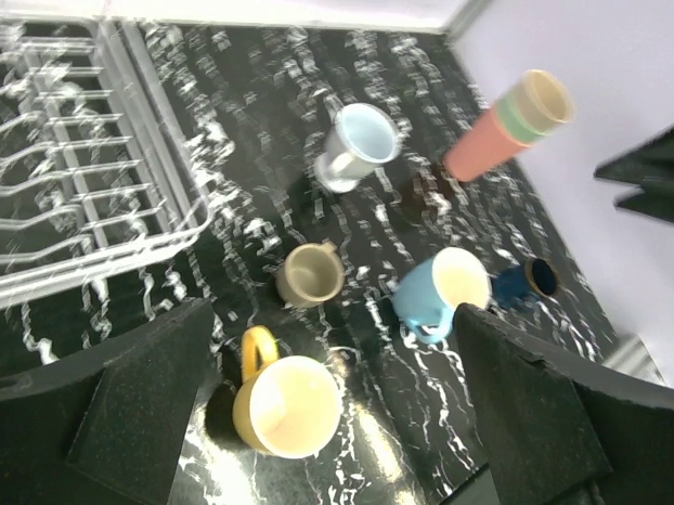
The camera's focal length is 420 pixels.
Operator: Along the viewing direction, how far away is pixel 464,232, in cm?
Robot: 68 centimetres
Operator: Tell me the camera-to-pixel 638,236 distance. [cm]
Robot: 75 centimetres
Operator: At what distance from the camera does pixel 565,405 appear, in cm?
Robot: 8 centimetres
